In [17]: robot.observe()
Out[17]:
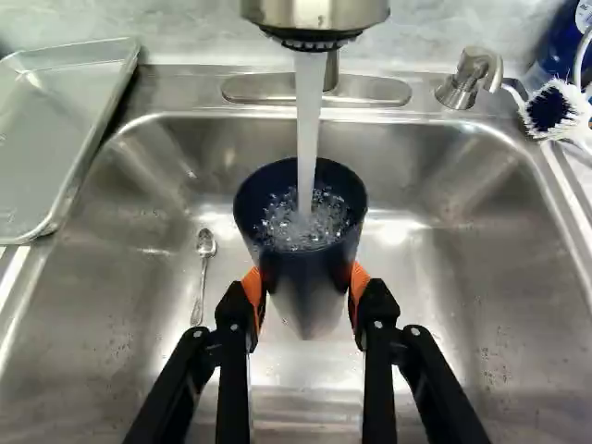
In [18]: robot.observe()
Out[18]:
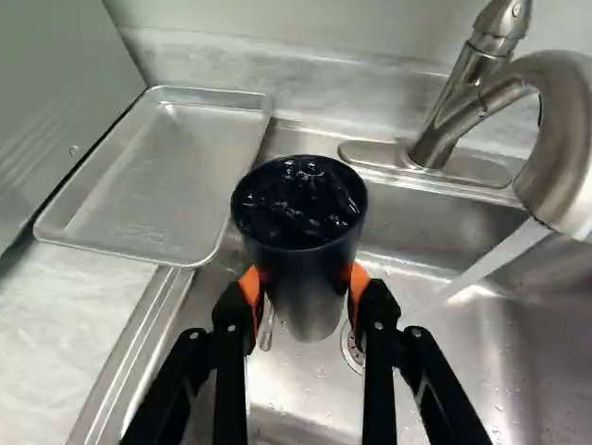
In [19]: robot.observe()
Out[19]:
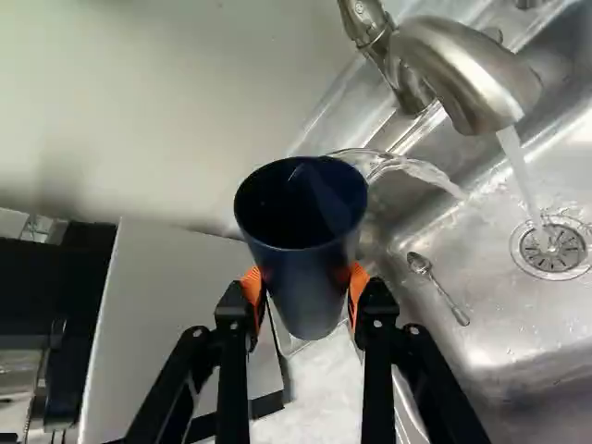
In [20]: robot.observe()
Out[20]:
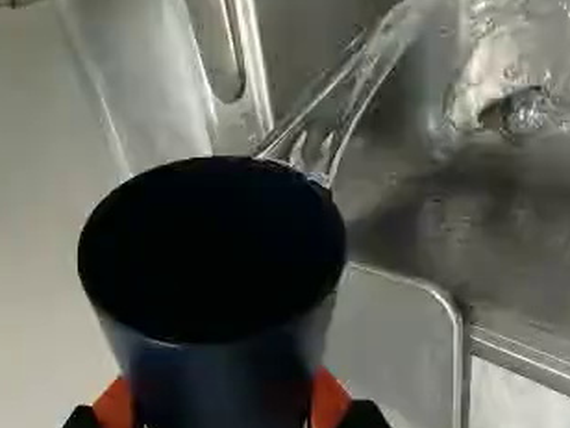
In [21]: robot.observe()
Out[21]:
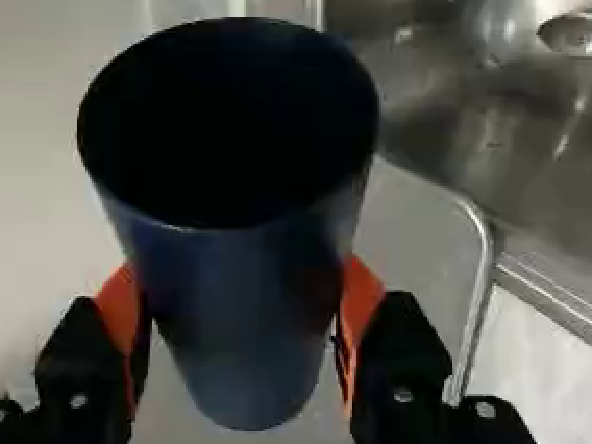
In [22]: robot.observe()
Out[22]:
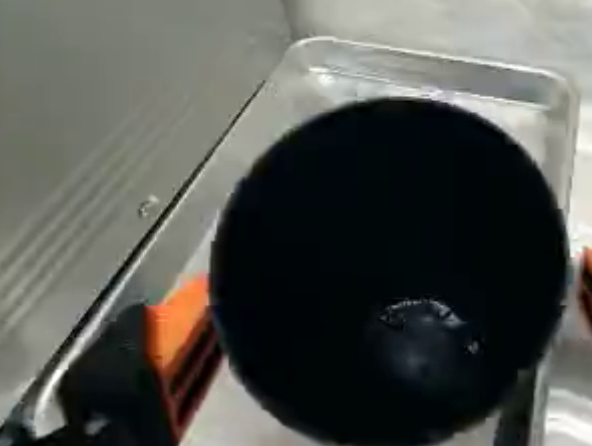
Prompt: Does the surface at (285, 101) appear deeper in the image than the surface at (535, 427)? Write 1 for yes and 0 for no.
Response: 1

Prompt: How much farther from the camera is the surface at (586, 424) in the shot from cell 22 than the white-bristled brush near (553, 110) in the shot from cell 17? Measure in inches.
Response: 5.5 in.

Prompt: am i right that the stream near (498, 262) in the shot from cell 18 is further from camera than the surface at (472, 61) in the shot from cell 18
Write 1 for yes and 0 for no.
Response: 0

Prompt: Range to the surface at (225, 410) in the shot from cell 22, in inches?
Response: Approximately 10.9 in.

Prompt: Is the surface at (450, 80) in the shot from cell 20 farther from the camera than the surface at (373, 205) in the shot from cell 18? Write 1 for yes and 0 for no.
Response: 1

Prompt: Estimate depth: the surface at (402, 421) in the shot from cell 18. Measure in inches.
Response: Approximately 13.7 in.

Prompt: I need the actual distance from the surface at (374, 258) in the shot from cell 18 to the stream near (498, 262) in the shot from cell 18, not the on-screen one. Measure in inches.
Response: Approximately 13.1 in.

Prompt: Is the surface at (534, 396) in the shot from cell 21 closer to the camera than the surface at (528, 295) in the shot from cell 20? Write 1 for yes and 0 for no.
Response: 0

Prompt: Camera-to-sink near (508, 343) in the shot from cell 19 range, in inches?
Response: Approximately 15.0 in.

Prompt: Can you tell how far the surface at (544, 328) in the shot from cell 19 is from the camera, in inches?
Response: Approximately 14.0 in.

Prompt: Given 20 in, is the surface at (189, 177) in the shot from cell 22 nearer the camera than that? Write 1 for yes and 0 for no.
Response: 1

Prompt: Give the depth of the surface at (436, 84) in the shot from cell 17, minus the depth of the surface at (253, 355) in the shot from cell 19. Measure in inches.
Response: -4.1 in.

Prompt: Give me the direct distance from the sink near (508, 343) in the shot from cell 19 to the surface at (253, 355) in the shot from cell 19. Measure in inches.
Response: Approximately 18.0 in.

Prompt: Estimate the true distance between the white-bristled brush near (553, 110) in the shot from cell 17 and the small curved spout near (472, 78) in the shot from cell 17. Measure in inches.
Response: Approximately 3.9 in.

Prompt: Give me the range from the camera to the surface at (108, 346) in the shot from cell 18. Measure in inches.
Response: Approximately 8.9 in.

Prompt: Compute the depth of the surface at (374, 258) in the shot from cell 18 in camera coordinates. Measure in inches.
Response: Approximately 18.6 in.

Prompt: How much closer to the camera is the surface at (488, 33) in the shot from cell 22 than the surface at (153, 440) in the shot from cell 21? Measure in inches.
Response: 4.6 in.

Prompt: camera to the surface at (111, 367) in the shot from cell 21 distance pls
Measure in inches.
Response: Approximately 5.1 in.

